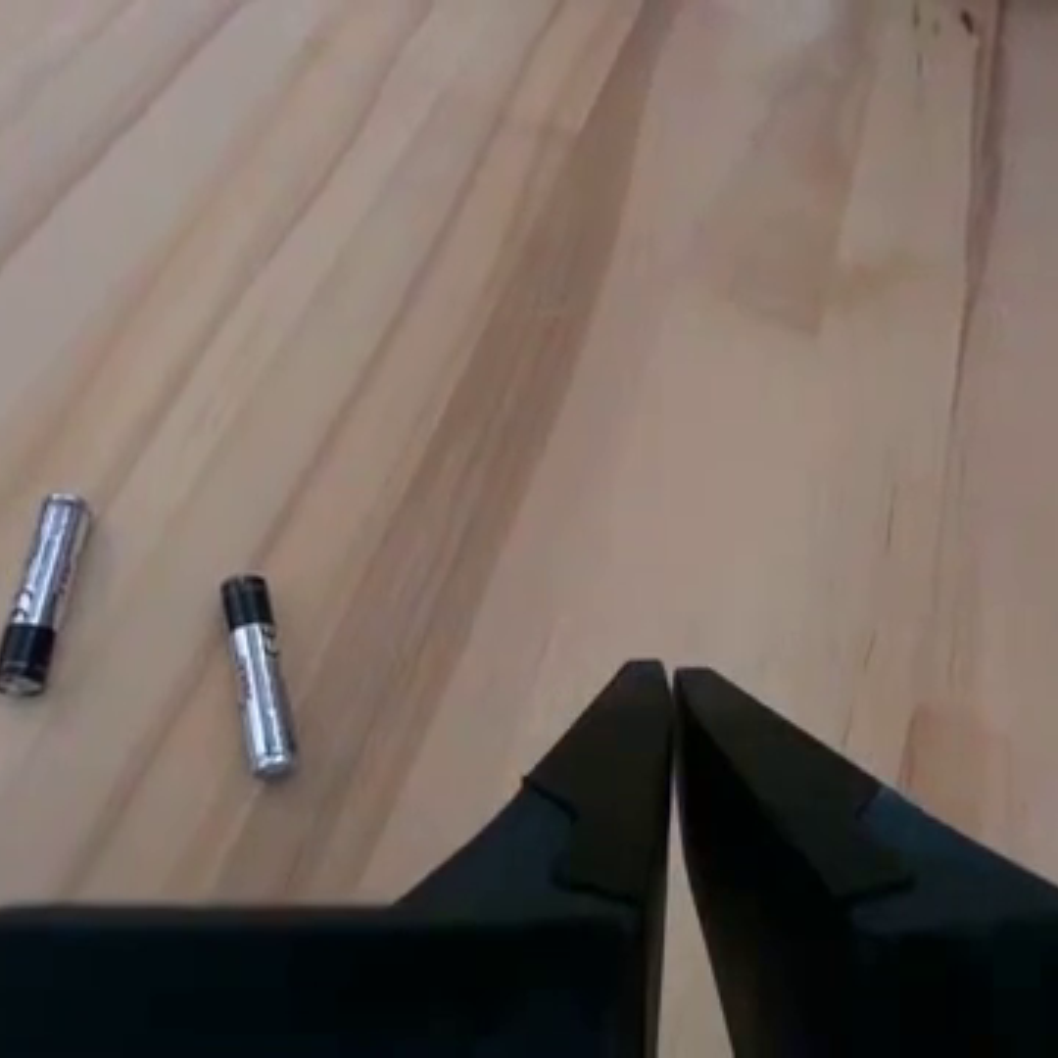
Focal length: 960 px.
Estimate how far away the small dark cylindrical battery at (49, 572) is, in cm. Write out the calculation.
Actual size ≈ 4.4 cm
Edges: (14, 694), (71, 496)
Size in pixels = √((71 − 14)² + (694 − 496)²) = 206 px
Depth = focal length × actual size ÷ size in pixels = 960 × 4.4 ÷ 206 = 20.5 cm
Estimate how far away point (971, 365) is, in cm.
30.3
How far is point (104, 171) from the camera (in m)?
0.26
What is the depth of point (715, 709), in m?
0.09
